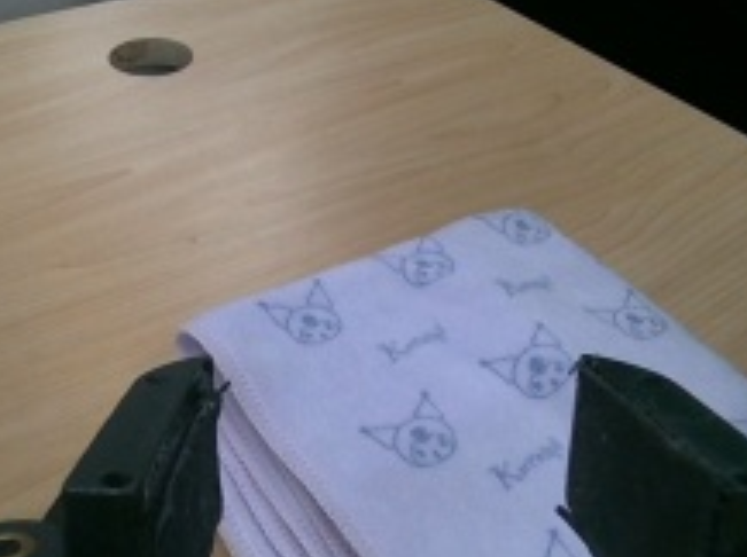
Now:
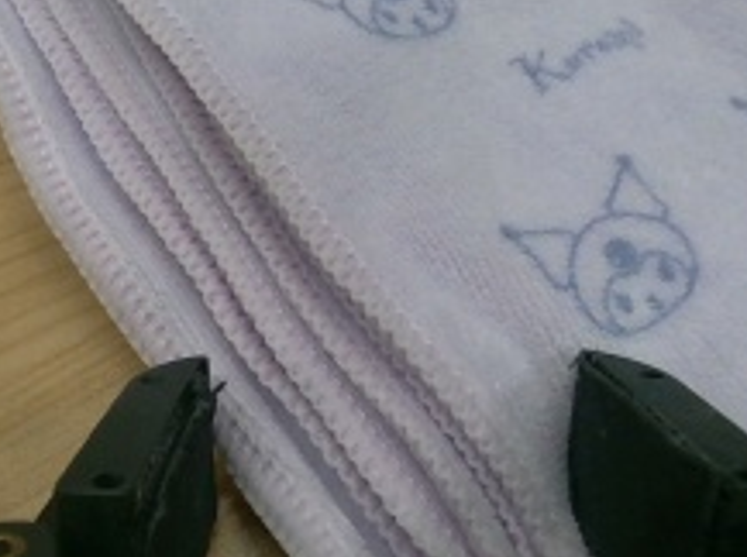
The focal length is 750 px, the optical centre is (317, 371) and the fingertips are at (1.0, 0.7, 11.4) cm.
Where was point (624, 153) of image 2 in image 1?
[554, 527]
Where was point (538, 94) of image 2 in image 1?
[505, 490]
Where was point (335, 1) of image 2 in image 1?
[390, 443]
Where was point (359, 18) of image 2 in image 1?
[404, 455]
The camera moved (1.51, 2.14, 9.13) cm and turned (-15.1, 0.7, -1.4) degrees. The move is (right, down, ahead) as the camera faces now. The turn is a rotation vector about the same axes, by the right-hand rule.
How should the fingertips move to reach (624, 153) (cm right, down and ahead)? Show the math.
Match in image 1: (554, 527)
Lens distortion: small
Corrected for the turn = (554, 527) rotated by (15.1, -0.7, 1.4) degrees = (538, 332)
Parallax in y = 332 − 153 = 179 px
Pixels from centre = 332 − 371 = -39 px
Depth = (focal length × move down − pixels from centre × move ahead) / parallax = (750 × 2.14 − (-39) × 9.13) / 179 = (1605 − (-356.07)) / 179 = 1961.07 / 179 = 11.0 cm
Right of the camera = (x − centre x) × depth / focal length = (624 − 317) × 11.0 / 750 = 4.5 cm
Down from the camera = (y − centre y) × depth / focal length = (153 − 371) × 11.0 / 750 = -3.2 cm
Offset = (right, down, depth) − fingertips = (4.5, -3.2, 11.0) − (1.0, 0.7, 11.4) = (3.5, -3.9, -0.4) cm
Between the fingers? no
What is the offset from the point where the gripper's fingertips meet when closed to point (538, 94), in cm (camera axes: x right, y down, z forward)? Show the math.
Match in image 1: (505, 490)
Lens distortion: small
Corrected for the turn = (505, 490) rotated by (15.1, -0.7, 1.4) degrees = (493, 295)
Parallax in y = 295 − 94 = 201 px
Pixels from centre = 295 − 371 = -76 px
Depth = (focal length × move down − pixels from centre × move ahead) / parallax = (750 × 2.14 − (-76) × 9.13) / 201 = (1605 − (-693.88)) / 201 = 2298.88 / 201 = 11.4 cm
Right of the camera = (x − centre x) × depth / focal length = (538 − 317) × 11.4 / 750 = 3.4 cm
Down from the camera = (y − centre y) × depth / focal length = (94 − 371) × 11.4 / 750 = -4.2 cm
Offset = (right, down, depth) − fingertips = (3.4, -4.2, 11.4) − (1.0, 0.7, 11.4) = (2.4, -4.9, 0.0) cm
Between the fingers? no
